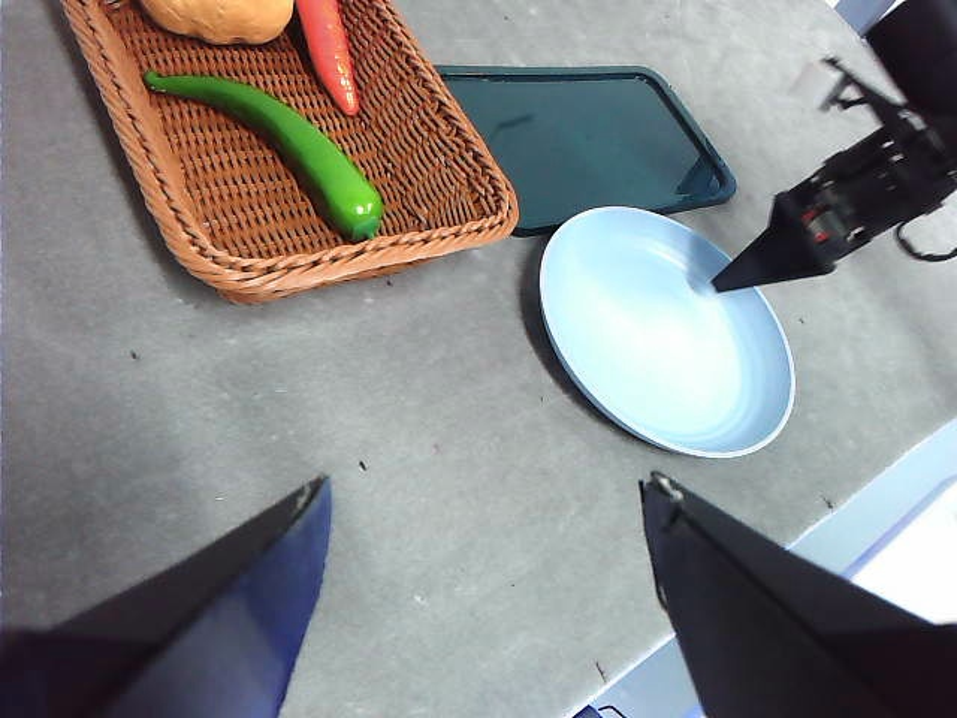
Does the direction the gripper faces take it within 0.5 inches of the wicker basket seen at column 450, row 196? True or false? false
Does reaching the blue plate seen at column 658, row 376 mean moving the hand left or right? right
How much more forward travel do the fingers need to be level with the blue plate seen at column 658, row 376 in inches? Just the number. 12.8
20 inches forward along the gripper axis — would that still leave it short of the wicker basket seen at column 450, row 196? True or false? false
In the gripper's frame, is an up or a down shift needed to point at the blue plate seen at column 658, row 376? down
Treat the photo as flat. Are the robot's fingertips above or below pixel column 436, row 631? above
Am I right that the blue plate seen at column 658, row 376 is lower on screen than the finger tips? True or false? false
